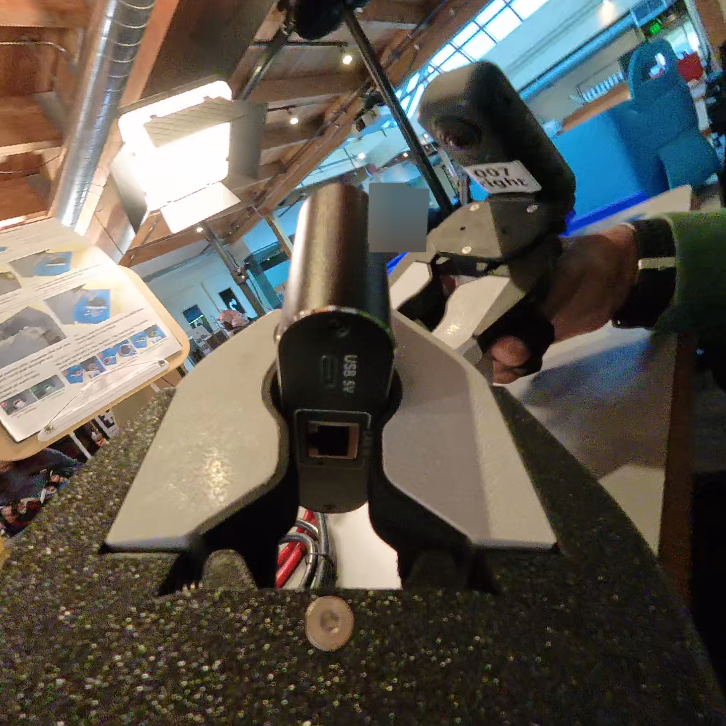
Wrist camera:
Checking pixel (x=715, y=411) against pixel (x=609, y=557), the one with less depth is pixel (x=609, y=557).
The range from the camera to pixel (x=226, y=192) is 924 mm.
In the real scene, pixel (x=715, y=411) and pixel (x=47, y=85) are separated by 4640 mm, point to point.
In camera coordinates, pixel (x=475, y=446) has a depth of 82 mm.
